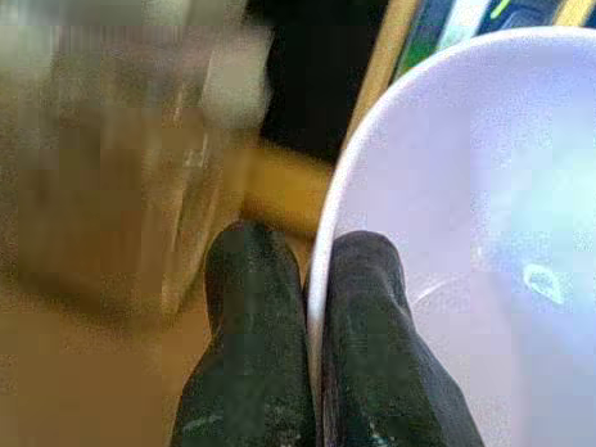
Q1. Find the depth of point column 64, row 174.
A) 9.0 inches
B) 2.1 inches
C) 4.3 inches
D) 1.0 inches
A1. A

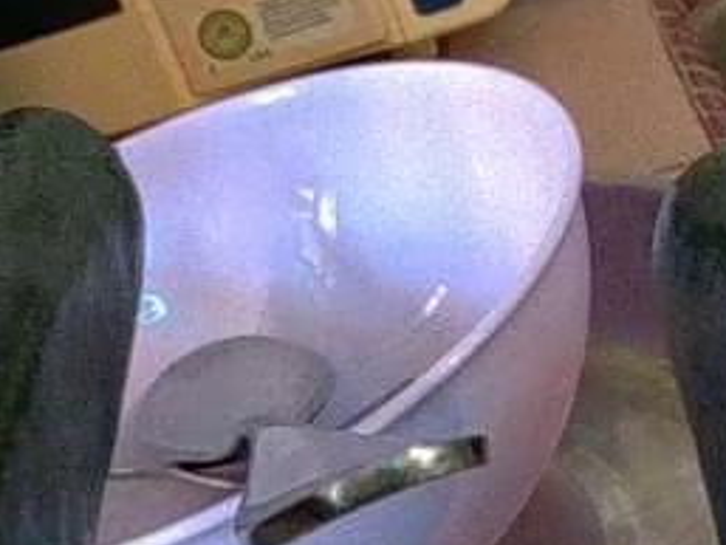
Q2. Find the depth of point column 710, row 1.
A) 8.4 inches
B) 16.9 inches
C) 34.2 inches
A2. B

